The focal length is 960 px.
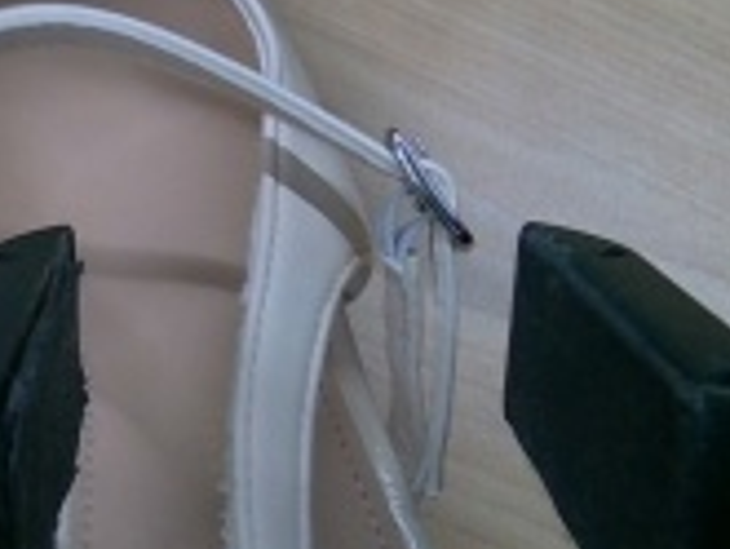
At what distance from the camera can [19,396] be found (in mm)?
72

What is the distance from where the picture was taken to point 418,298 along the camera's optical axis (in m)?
0.186

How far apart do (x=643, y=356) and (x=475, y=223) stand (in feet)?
0.374

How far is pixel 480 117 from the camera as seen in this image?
0.661ft

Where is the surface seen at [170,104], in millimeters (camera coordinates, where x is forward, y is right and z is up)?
(181, -38, 33)

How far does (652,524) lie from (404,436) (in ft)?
0.331

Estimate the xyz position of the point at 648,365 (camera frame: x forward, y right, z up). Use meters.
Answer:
(0.082, 0.022, -0.007)

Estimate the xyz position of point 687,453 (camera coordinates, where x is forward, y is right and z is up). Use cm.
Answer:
(7.7, 2.4, -1.3)

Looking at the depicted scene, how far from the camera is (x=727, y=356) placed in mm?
81

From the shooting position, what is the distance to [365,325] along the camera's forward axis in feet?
0.611

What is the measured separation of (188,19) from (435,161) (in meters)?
0.057

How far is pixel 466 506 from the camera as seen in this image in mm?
181

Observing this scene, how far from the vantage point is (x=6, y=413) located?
0.070m

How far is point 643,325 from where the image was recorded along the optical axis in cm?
8.5

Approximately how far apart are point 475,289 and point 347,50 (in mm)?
56

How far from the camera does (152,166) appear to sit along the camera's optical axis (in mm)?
182
